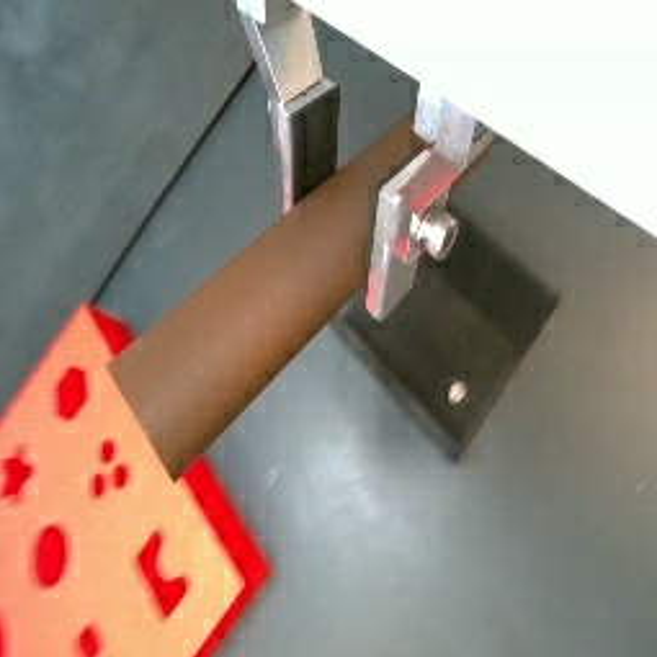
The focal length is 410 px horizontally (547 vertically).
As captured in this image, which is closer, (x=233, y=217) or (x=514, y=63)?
(x=514, y=63)

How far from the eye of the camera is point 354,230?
137 mm

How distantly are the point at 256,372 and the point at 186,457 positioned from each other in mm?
26

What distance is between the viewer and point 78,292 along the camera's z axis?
0.391 meters

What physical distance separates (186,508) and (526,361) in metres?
0.255

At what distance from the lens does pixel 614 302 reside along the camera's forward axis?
0.284m

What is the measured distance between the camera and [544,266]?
300 mm

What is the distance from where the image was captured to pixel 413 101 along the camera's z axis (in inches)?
13.96

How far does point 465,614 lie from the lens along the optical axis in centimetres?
27.0

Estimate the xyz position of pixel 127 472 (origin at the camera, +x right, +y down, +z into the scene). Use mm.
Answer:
(-159, 86, 313)

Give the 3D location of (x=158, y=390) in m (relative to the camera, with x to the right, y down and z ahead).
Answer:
(-0.044, 0.012, 0.102)

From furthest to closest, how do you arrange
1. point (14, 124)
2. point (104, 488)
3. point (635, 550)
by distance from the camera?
point (14, 124) → point (104, 488) → point (635, 550)

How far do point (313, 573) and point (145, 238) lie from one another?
11.34 inches

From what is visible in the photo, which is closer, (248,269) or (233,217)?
(248,269)

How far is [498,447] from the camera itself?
0.935ft

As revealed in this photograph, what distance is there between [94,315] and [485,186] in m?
0.338

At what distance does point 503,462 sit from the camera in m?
0.282

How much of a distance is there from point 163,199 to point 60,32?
5.11 inches

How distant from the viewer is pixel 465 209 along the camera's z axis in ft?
1.063

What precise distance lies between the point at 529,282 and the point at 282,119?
20.0cm

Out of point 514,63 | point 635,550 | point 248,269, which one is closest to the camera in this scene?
point 514,63

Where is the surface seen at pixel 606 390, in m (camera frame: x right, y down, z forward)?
(0.188, 0.031, 0.275)
